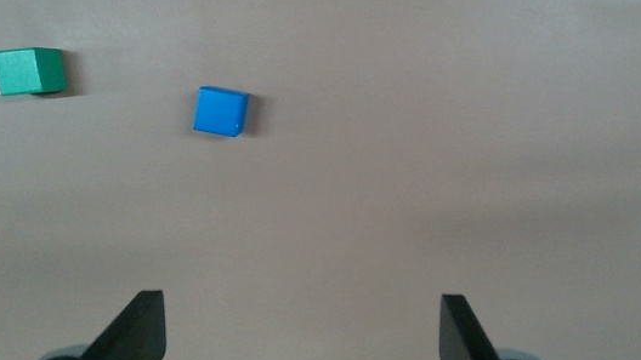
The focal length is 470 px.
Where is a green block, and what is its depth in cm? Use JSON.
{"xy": [23, 69], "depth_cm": 51.2}
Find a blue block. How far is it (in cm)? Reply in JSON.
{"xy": [220, 114], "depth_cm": 52.4}
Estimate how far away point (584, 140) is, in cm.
58.0
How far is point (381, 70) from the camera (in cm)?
56.6
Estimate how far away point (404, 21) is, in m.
0.558
